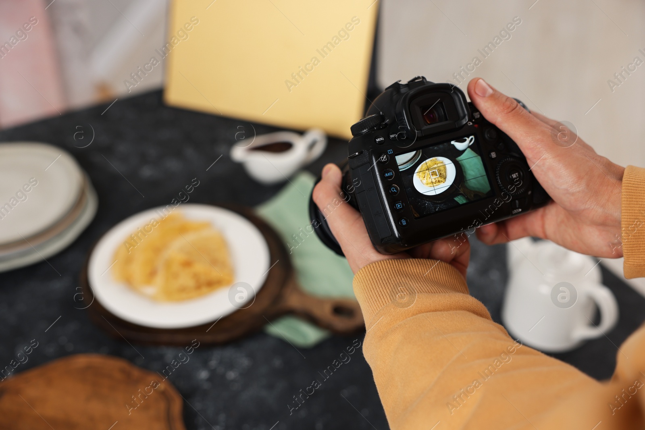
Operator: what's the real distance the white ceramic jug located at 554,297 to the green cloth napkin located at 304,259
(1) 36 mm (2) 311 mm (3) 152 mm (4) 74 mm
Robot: (2) 311 mm
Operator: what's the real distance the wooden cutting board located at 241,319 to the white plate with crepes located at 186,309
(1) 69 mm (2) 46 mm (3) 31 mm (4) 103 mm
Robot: (1) 69 mm
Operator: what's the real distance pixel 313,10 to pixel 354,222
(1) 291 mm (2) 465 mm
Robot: (2) 465 mm
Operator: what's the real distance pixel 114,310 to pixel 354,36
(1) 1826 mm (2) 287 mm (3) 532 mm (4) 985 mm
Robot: (3) 532 mm
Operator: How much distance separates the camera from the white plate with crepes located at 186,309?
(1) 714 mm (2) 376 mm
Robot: (1) 714 mm
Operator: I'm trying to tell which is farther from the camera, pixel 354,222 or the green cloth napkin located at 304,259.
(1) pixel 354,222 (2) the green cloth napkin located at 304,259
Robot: (2) the green cloth napkin located at 304,259
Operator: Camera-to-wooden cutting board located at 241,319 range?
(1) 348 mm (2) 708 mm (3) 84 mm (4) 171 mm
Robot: (2) 708 mm
